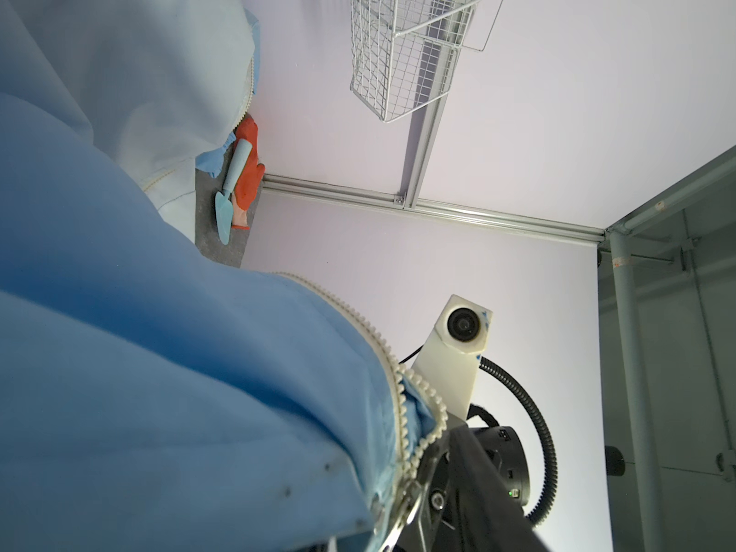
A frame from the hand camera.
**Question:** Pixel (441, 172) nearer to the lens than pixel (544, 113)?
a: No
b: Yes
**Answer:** a

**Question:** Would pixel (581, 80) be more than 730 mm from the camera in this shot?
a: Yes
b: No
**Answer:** b

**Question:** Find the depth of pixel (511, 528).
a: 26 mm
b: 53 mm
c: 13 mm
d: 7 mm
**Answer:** b

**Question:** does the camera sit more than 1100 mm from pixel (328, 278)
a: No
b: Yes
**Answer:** a

